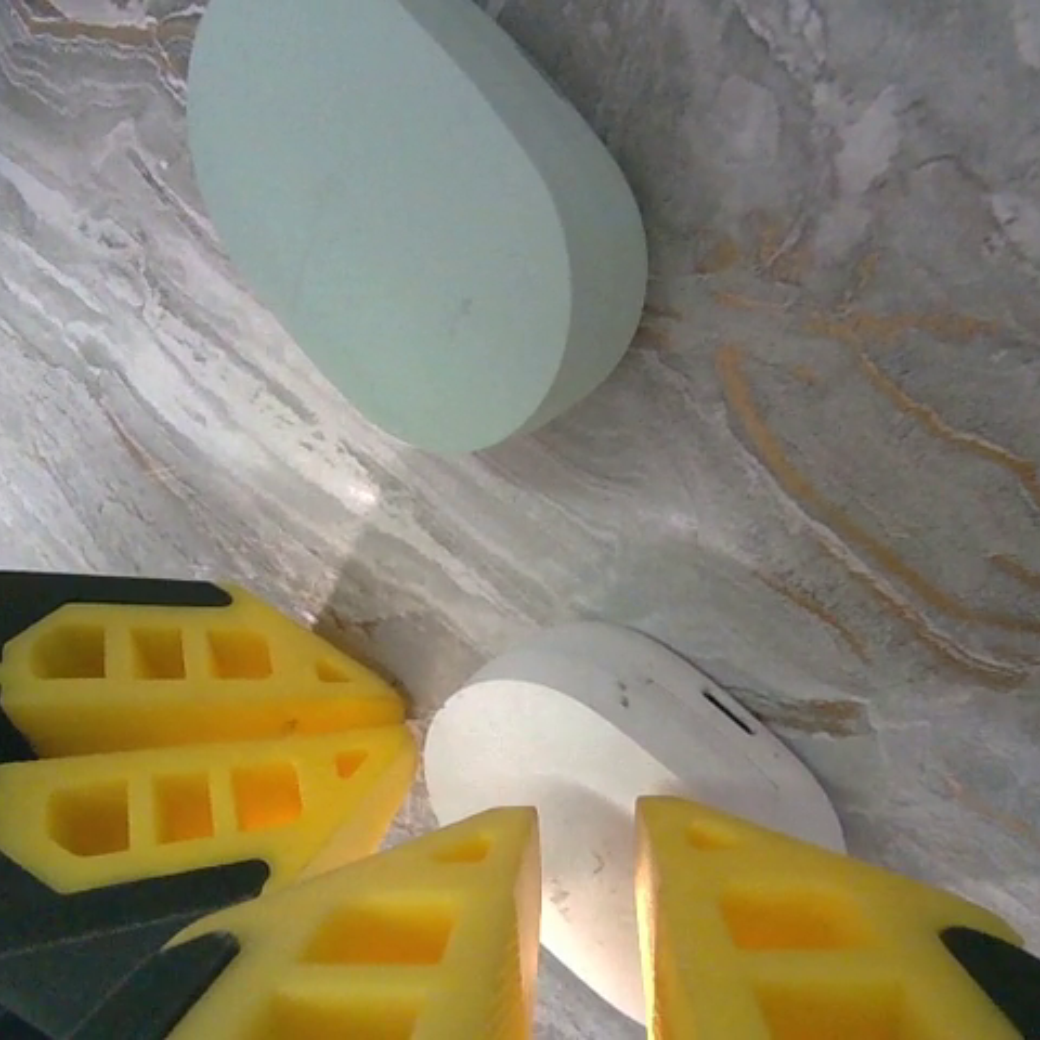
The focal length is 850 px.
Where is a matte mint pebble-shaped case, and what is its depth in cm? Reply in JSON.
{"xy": [414, 217], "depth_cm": 8.7}
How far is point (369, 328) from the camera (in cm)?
9.6
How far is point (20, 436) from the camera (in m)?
0.20
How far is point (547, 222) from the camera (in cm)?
8.2
